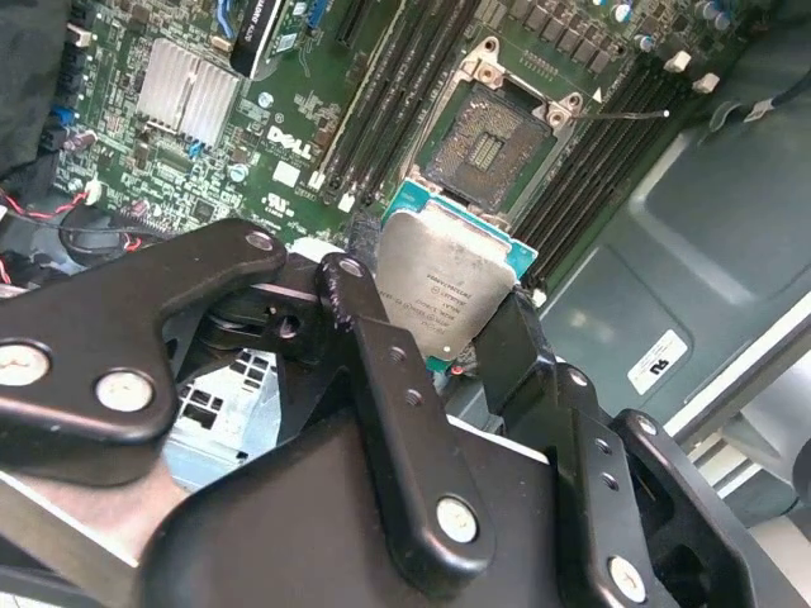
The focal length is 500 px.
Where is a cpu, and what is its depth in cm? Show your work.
Pixel: (446, 286)
Edge pixels: (379, 245), (493, 315)
Span in the image = √((493 − 379)² + (315 − 245)²) = 134 px
True span ≈ 4.0 cm
Distance from the camera = focal length × true span / span in the image = 500 × 4.0 / 134 = 14.9 cm
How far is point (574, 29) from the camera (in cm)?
25.8
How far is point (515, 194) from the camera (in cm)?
30.3
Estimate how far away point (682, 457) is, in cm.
10.8
